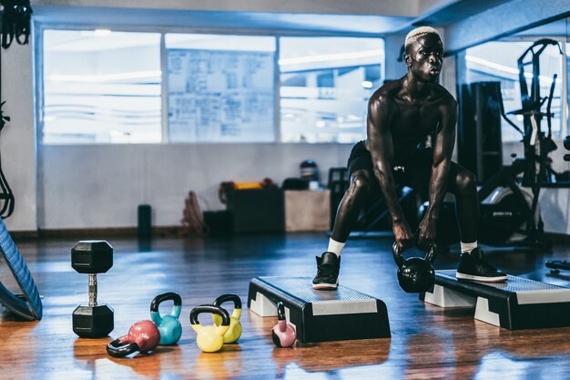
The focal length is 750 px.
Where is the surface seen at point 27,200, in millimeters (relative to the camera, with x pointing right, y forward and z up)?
(-2790, 8156, -119)

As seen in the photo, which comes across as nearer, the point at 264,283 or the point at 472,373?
the point at 472,373

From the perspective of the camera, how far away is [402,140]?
311 centimetres

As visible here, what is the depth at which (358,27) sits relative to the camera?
29.3 feet

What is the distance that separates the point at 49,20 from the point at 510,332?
6845mm

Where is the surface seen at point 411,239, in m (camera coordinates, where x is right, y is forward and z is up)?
(0.47, 2.78, -0.18)

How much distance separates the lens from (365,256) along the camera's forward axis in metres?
5.94

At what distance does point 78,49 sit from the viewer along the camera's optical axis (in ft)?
28.4

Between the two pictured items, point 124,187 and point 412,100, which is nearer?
point 412,100

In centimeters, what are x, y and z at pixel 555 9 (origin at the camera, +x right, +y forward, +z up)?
(240, 666, 160)

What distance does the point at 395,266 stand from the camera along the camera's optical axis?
5168 mm

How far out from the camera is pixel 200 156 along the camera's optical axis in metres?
8.99

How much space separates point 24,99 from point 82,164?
3.33 ft

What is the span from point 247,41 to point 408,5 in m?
2.02

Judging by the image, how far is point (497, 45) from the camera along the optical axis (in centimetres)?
779

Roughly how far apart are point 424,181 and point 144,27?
6.32m

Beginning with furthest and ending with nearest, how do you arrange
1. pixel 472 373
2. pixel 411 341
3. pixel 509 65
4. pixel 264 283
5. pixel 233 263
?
1. pixel 509 65
2. pixel 233 263
3. pixel 264 283
4. pixel 411 341
5. pixel 472 373

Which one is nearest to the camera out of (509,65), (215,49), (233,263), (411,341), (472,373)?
(472,373)

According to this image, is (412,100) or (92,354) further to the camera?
(412,100)

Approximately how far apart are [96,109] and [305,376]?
23.1 feet

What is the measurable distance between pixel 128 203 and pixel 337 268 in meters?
6.03

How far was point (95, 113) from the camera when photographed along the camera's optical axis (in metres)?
8.75

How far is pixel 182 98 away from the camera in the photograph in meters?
8.95
